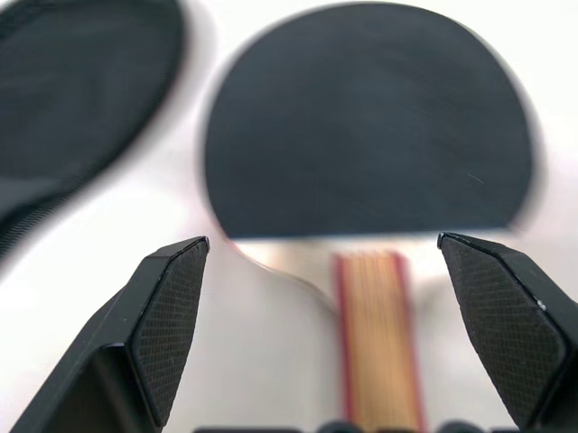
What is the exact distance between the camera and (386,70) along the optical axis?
0.591ft

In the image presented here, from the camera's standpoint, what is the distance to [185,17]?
0.753 ft

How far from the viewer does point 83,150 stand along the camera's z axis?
198 mm

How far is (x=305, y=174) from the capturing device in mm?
158

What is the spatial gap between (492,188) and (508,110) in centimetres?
4.5

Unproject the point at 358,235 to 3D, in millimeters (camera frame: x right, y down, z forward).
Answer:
(30, 8, 142)

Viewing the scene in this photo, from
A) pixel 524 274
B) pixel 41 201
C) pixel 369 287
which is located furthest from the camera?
pixel 41 201

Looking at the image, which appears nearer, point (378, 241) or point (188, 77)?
point (378, 241)

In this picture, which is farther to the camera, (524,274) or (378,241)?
(378,241)

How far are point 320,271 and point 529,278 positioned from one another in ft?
0.254

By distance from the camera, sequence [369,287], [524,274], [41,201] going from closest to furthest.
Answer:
[524,274], [369,287], [41,201]

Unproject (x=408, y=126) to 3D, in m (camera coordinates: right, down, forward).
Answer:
(0.057, -0.042, 0.163)

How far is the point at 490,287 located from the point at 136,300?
74mm

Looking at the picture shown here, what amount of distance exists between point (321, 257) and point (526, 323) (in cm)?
8.1

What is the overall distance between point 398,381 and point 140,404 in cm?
8.5

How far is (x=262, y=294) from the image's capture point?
0.149 metres

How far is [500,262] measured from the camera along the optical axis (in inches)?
2.93

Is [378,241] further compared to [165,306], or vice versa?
[378,241]

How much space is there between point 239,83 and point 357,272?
0.118 metres

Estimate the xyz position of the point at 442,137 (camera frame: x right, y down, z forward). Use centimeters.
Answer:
(7.1, -3.6, 15.8)

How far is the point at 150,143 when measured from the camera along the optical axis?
195 millimetres

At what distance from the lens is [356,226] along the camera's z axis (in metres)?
0.144

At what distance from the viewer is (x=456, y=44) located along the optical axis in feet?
0.602
